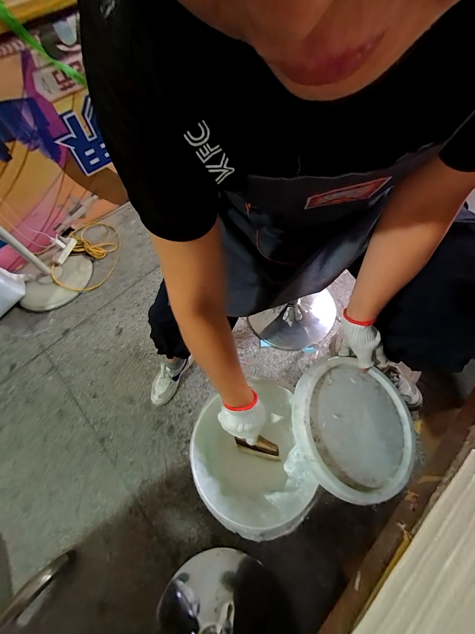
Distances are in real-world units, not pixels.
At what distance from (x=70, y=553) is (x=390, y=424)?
96.0 centimetres

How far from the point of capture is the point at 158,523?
795 mm

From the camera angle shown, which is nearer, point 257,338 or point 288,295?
point 288,295

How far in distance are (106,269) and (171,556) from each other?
4.028 feet

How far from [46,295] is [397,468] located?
1478 mm

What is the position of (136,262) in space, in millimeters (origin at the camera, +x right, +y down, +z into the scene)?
(-530, -285, 1328)

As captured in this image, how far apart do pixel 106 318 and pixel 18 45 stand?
3.220 ft

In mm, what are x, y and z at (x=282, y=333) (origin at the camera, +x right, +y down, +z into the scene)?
(190, 69, 1062)

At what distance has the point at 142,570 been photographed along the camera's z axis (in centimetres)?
73.8

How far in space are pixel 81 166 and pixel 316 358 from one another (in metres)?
1.43

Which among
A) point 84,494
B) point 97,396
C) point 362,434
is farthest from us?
point 97,396

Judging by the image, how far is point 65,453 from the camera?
0.92m

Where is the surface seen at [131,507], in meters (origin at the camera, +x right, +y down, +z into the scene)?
(-0.347, 0.626, 0.831)

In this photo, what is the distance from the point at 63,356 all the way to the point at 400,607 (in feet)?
4.24

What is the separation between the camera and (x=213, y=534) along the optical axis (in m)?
0.79

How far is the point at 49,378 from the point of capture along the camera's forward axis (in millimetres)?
1059

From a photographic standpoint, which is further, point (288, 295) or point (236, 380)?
point (288, 295)

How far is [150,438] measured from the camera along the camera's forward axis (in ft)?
3.05

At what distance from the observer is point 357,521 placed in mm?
769

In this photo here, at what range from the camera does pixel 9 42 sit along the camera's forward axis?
83.9cm

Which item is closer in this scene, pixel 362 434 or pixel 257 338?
pixel 362 434

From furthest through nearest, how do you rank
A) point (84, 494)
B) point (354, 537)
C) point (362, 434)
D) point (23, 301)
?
point (23, 301) > point (84, 494) > point (354, 537) > point (362, 434)

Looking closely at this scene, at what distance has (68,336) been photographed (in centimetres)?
115.2
